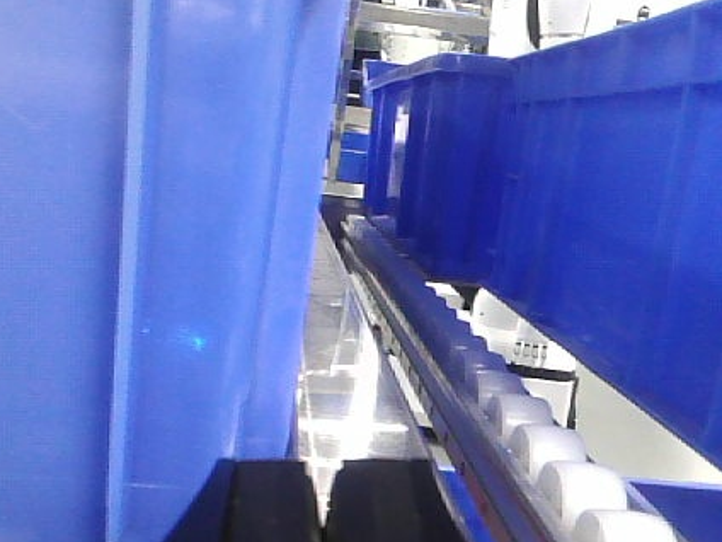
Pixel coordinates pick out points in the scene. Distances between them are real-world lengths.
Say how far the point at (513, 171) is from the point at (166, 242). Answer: About 41.0 cm
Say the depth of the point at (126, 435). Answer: About 19.6 cm
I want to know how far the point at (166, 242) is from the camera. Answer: About 17.7 cm
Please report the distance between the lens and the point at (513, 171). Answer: About 55.7 cm
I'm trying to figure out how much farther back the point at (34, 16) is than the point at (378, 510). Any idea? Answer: About 6.1 cm
